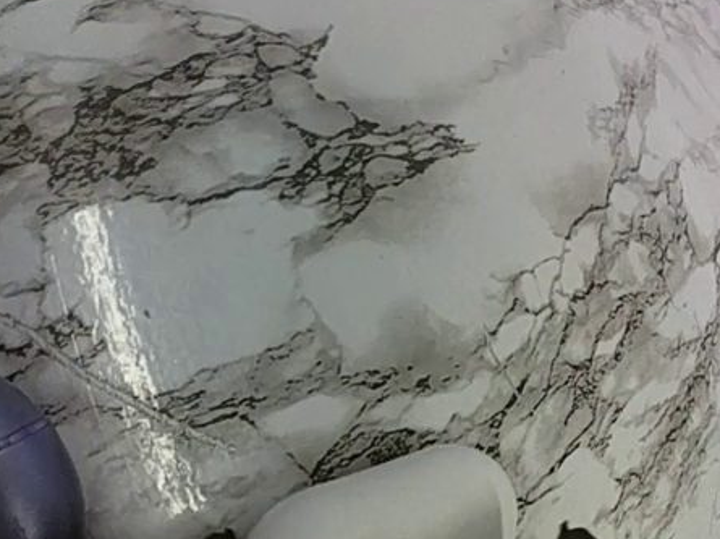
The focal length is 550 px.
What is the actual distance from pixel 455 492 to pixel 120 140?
0.357ft

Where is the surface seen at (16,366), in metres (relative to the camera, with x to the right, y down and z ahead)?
(-0.068, 0.019, 0.092)

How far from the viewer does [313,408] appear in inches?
4.73

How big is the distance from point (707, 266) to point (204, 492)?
0.246 meters

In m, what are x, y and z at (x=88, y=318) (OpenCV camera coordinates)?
(-0.055, 0.010, 0.102)

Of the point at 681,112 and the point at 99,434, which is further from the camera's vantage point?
the point at 681,112

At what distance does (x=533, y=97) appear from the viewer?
19.3cm

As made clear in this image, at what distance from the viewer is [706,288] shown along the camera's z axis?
0.226 m

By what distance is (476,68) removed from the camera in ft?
0.593

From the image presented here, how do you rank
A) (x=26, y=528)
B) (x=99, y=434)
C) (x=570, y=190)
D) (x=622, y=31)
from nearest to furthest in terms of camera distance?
(x=26, y=528) < (x=99, y=434) < (x=570, y=190) < (x=622, y=31)

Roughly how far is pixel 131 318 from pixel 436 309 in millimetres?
77

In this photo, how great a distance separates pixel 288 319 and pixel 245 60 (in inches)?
2.73

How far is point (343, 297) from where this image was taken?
0.132 metres

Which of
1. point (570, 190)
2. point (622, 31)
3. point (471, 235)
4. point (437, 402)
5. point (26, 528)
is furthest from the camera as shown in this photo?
point (622, 31)

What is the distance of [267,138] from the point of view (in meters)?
0.133

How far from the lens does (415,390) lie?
0.439ft

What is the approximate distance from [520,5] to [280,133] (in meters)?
0.140

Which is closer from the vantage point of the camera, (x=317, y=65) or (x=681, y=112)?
(x=317, y=65)

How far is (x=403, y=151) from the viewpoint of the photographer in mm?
153

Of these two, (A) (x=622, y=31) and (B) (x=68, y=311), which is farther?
(A) (x=622, y=31)

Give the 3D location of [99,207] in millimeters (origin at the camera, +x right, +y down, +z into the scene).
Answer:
(-56, -13, 109)

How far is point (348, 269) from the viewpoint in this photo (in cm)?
13.4

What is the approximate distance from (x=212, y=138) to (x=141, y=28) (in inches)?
1.45
